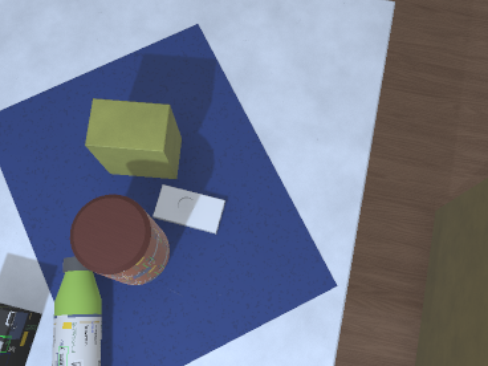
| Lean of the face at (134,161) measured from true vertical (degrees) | 0 |
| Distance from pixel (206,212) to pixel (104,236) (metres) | 0.142 |
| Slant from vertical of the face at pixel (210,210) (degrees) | 90 |
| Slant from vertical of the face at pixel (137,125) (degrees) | 90 |
